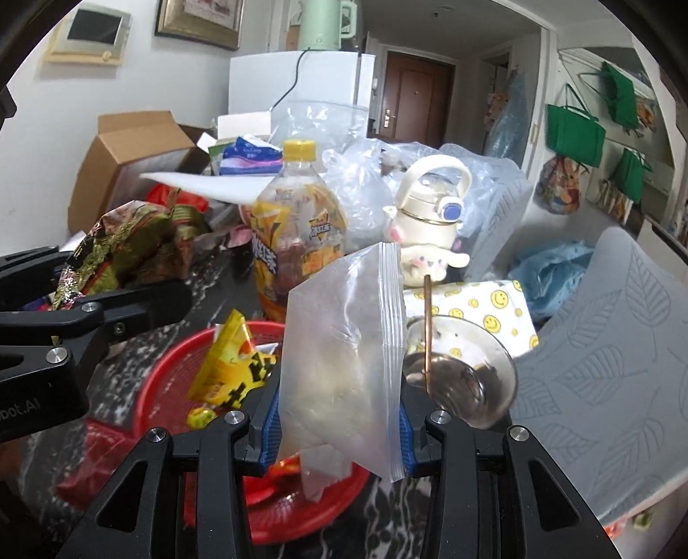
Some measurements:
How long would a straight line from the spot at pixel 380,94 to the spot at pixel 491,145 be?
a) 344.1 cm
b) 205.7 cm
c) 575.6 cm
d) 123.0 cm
b
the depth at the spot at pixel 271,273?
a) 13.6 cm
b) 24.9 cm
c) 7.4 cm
b
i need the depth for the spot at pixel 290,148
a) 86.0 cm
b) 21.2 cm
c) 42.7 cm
b
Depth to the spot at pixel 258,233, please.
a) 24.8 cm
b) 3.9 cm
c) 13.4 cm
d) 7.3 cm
a
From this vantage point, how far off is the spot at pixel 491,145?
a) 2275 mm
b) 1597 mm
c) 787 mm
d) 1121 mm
b
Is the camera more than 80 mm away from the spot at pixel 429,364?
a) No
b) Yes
b
